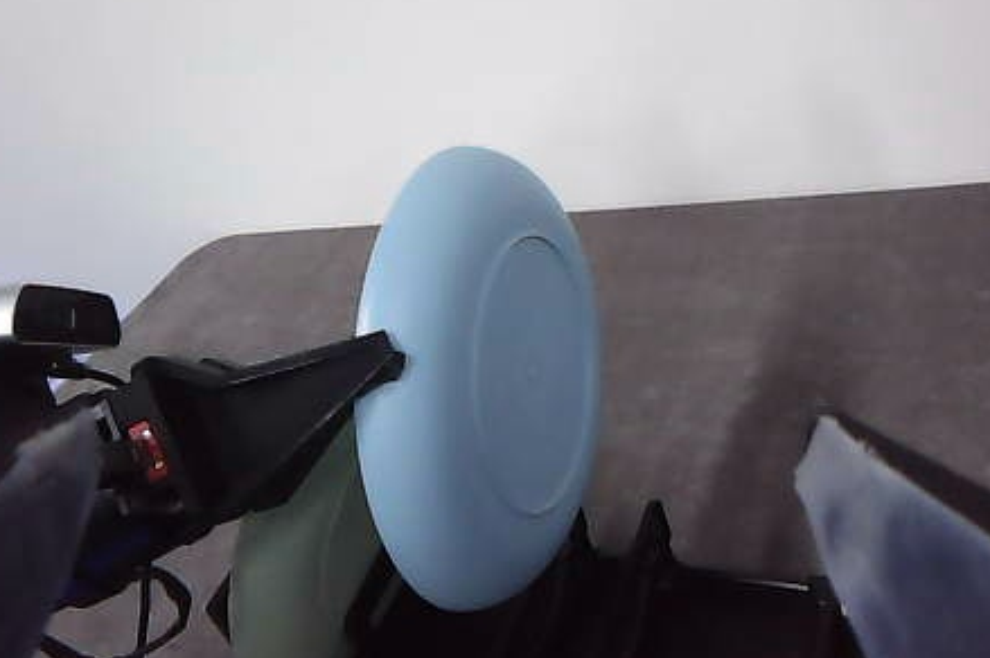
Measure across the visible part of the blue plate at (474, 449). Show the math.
Physical size ≈ 17.9 cm
Opposite edges: (478, 149), (478, 607)
Size in the image = 607 - 149 = 458 px
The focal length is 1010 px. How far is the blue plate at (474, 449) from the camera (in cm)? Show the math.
Distance from the camera = focal length · physical size / size in the image = 1010 · 17.9 / 458 = 39.5 cm
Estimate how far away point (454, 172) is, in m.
0.403
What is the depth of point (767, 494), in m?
0.612
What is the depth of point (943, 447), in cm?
59.4
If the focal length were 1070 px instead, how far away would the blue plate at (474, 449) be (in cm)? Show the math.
Distance from the camera = focal length · physical size / size in the image = 1070 · 17.9 / 458 = 41.8 cm
